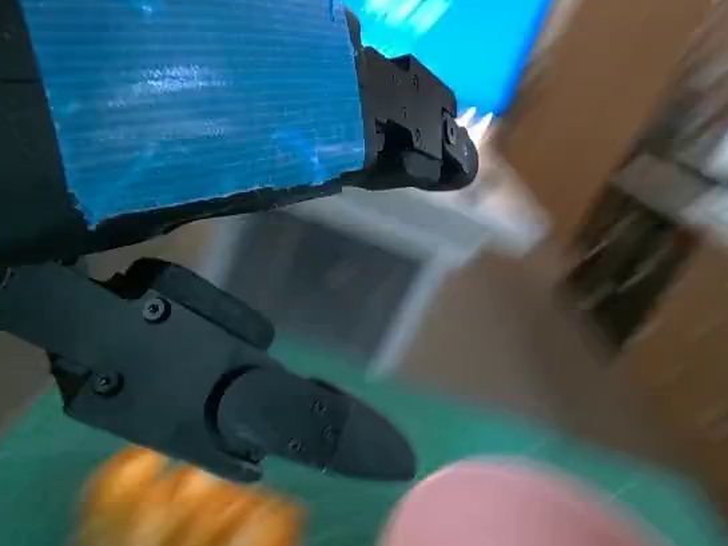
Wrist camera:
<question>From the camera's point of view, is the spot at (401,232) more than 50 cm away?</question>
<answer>Yes</answer>
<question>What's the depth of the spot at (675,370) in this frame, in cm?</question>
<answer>215.9 cm</answer>
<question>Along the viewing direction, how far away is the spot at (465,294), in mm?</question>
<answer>2518 mm</answer>
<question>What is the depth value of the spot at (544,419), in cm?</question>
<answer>182.5 cm</answer>
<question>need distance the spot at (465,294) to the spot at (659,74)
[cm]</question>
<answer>187.0 cm</answer>
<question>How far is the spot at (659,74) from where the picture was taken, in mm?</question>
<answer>3039 mm</answer>
